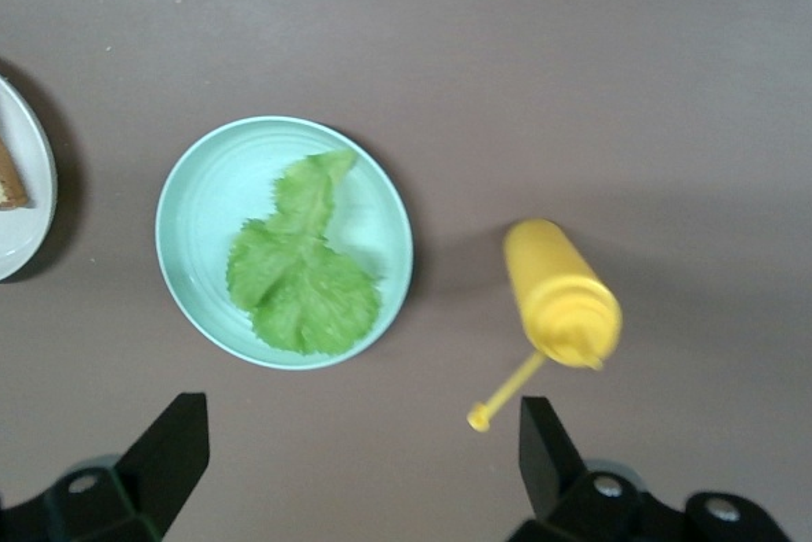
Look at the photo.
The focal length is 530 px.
(1) If a robot misplaced the lettuce leaf onto the yellow squeeze bottle near (569, 312)'s location, which direction in the image fixes it, right or left?
Solution: Left.
(2) Which side of the photo is the mint-green plate near (218, 185) not on, left or right?
Solution: Right.
(3) If you flipped this picture across its vertical axis, on which side of the yellow squeeze bottle near (569, 312) would the lettuce leaf be: right or left?
Solution: Right.
